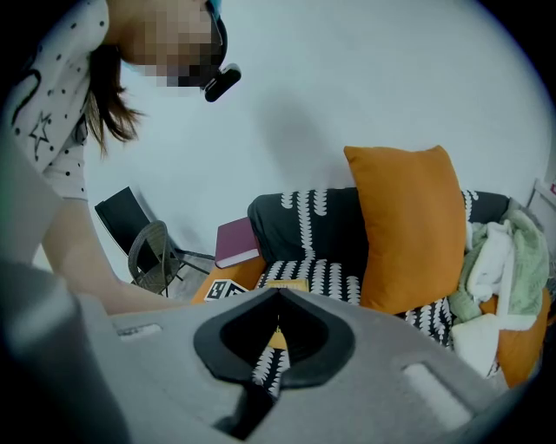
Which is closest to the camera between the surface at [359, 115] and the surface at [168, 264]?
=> The surface at [359, 115]
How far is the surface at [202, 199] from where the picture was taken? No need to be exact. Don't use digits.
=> Seventy-four centimetres
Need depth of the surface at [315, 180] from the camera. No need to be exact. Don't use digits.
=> Forty-eight centimetres
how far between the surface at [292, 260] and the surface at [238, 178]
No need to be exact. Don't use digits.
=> Forty-six centimetres
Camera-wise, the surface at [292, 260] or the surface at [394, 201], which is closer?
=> The surface at [394, 201]
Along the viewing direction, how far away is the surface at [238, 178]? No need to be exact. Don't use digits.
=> Fifty-eight centimetres
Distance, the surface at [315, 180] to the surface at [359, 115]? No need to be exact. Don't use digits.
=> Twenty-seven centimetres
